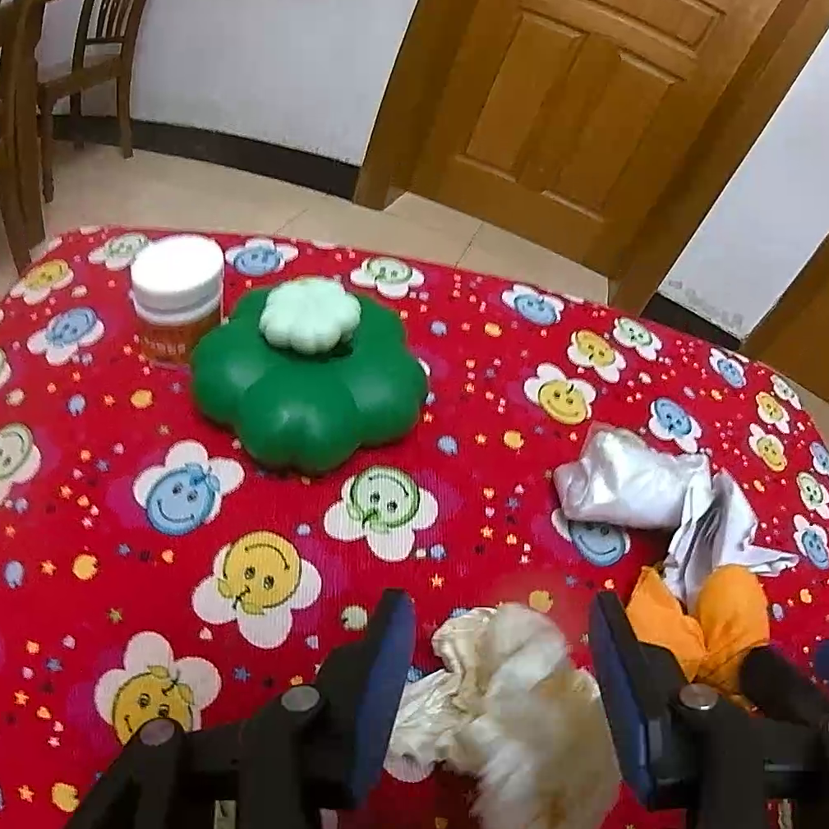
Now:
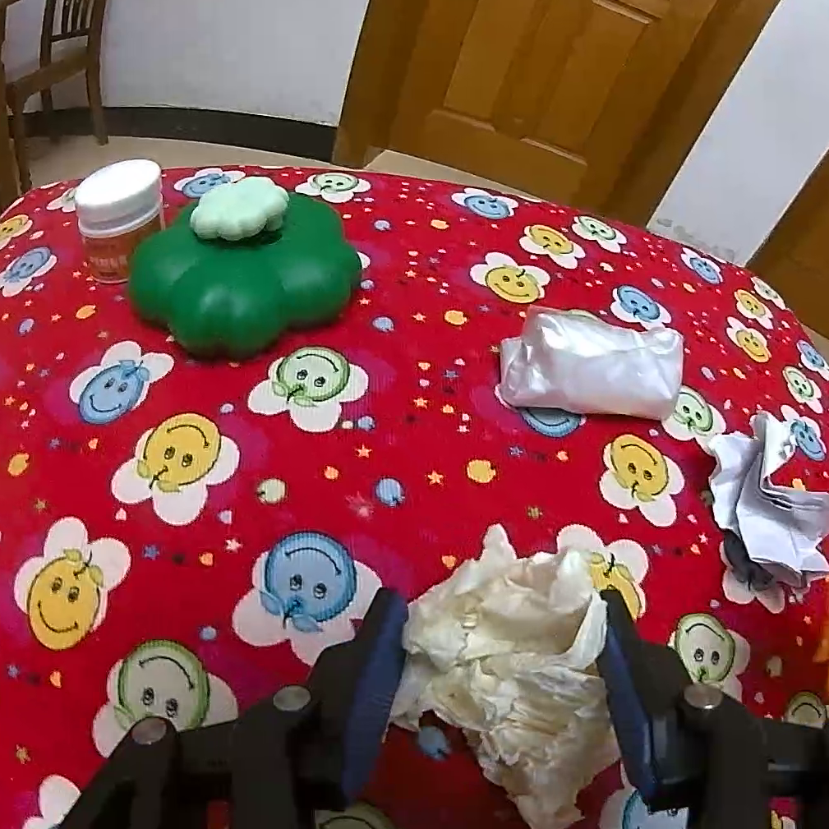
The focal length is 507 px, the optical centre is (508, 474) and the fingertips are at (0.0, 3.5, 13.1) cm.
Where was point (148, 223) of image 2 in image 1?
[209, 313]
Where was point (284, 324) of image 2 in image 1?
[356, 443]
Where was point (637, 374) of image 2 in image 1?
[674, 494]
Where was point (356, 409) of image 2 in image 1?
[428, 537]
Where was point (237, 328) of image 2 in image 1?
[311, 446]
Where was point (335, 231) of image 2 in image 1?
[400, 340]
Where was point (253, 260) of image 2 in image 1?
[326, 375]
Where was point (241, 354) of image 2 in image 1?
[312, 471]
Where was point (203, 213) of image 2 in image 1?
[273, 317]
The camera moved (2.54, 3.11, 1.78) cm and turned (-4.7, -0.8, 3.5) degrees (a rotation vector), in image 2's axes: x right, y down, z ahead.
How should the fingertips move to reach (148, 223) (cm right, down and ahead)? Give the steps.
Same point in image 1: (209, 313)
Lens distortion: too large to triangulate
Estimated depth: about 14.8 cm
Right of the camera: about -14.7 cm
Down from the camera: about -10.2 cm
From the fingertips = (right, down, depth) - fingertips = (-14.7, -10.2, 14.8) - (0.0, 3.5, 13.1) = (-14.7, -13.7, 1.7) cm
Between the fingers? no
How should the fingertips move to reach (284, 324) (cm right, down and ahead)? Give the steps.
Same point in image 1: (356, 443)
Lens distortion: too large to triangulate
Estimated depth: about 16.2 cm
Right of the camera: about -8.0 cm
Down from the camera: about -5.3 cm
From the fingertips = (right, down, depth) - fingertips = (-8.0, -5.3, 16.2) - (0.0, 3.5, 13.1) = (-8.0, -8.8, 3.1) cm
Between the fingers? no
